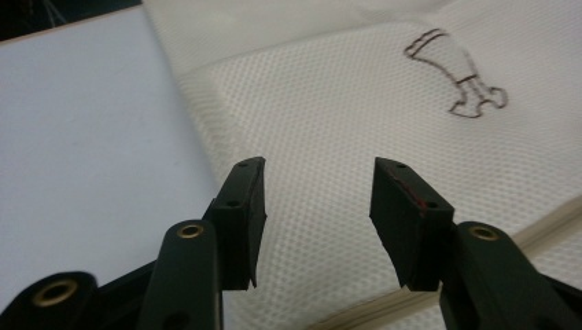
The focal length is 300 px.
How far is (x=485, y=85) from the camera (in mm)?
218

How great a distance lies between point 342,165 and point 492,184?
88 millimetres

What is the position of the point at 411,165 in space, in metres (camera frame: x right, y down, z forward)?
(0.076, 0.000, 0.188)

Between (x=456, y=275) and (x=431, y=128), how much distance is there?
6.14 inches

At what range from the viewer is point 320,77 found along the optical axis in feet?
0.75

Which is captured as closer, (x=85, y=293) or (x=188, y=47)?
(x=85, y=293)

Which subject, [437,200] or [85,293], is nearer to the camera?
[85,293]

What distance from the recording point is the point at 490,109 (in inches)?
8.19

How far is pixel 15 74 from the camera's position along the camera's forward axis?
0.26 m

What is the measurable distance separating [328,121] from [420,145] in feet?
0.21

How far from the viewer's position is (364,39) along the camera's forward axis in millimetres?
242

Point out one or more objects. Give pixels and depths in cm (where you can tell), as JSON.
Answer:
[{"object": "mesh", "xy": [323, 165]}, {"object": "emblem", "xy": [456, 73], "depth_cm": 22.4}]

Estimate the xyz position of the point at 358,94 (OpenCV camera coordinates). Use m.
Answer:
(0.051, -0.053, 0.222)

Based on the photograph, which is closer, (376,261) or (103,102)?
(376,261)

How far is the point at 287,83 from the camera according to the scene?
8.93 inches

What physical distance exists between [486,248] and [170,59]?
0.905ft

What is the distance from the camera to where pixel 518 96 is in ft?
0.70

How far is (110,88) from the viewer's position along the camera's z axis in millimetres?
246
